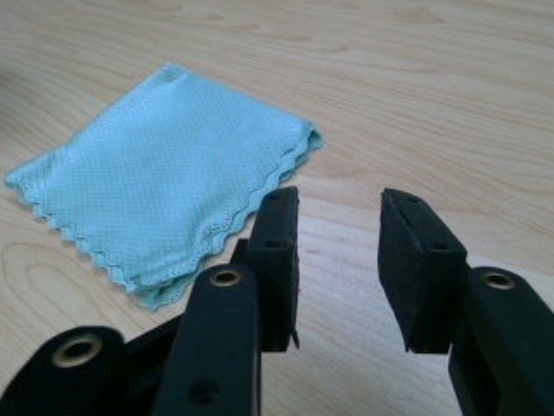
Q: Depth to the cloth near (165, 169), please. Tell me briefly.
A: About 208 mm.
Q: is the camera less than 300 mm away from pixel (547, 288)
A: yes
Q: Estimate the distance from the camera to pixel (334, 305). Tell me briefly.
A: 148 mm, roughly.
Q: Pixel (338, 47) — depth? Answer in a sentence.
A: I'd estimate 263 mm.
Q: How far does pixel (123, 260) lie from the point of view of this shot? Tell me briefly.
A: 173 mm or so.
